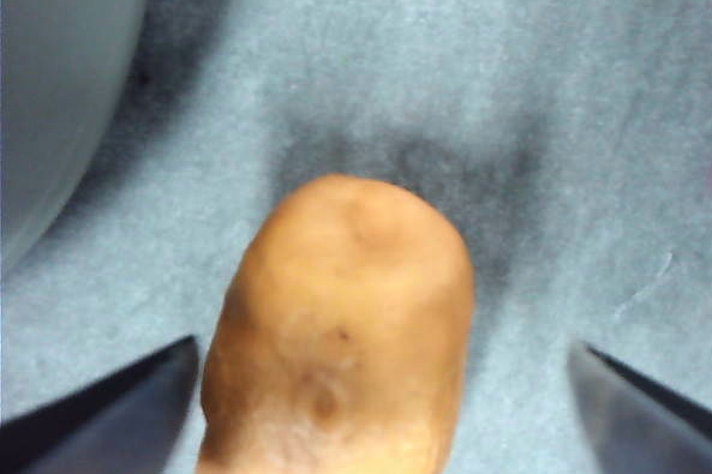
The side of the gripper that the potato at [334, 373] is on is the left.
